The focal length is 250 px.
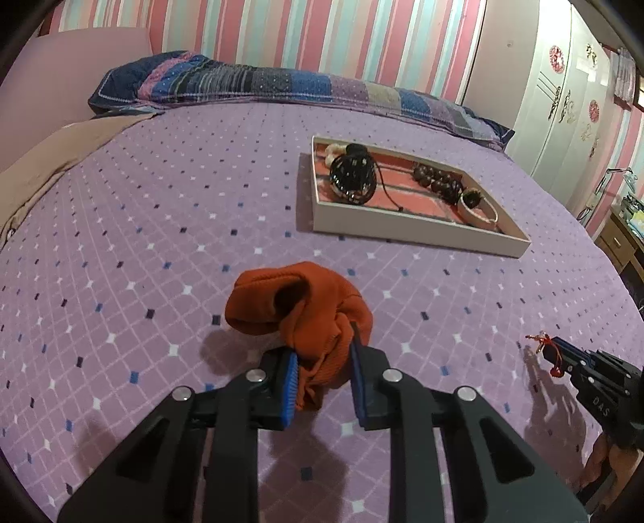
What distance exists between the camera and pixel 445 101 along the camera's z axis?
122.4 cm

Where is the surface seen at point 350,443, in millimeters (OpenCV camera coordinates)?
(16, 103, 115)

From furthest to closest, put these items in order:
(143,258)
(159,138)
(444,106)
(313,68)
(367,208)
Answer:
(313,68), (444,106), (159,138), (367,208), (143,258)

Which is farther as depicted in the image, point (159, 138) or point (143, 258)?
point (159, 138)

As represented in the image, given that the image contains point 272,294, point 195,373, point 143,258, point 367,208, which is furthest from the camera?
point 367,208

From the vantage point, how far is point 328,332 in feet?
0.30

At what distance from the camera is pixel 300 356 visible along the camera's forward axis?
0.09m

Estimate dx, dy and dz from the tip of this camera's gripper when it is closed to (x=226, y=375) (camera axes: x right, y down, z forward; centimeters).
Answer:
(-5.9, 3.3, 0.2)

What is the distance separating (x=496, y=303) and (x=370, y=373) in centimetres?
22.2

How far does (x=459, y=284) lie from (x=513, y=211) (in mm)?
409

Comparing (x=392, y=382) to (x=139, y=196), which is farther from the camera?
(x=139, y=196)

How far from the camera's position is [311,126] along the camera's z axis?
57.8 cm

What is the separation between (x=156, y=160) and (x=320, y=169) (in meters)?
0.29

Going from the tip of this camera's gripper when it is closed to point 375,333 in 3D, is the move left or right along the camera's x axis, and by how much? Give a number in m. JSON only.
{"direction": "right", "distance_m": 0.040}

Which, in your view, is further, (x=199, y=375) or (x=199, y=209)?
(x=199, y=209)

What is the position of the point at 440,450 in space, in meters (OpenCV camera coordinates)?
(0.071, 0.112, 0.104)

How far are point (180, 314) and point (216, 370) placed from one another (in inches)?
2.02

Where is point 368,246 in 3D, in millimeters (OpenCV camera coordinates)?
(48, -18, 251)

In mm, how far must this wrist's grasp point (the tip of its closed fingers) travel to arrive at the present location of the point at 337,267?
96

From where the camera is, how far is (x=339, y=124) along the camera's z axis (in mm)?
639

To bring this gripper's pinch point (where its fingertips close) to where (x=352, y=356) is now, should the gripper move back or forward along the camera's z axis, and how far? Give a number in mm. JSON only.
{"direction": "back", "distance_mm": 41}

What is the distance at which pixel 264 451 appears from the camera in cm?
10.4

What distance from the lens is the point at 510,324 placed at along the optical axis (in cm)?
19.8

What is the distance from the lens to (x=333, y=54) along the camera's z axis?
1.16 meters

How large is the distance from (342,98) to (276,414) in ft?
3.55

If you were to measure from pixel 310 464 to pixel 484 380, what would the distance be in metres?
0.15

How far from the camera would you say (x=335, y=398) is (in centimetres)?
13.5
